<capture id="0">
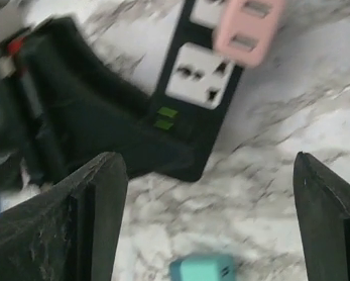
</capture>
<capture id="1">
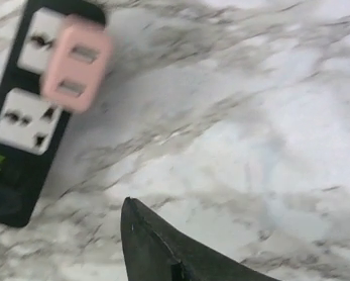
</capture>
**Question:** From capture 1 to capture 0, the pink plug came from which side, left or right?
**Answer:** Left

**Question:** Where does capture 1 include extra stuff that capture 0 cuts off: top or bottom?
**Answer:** Top

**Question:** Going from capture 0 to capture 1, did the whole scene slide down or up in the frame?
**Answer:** Down

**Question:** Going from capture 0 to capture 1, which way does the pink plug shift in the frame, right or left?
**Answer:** Left

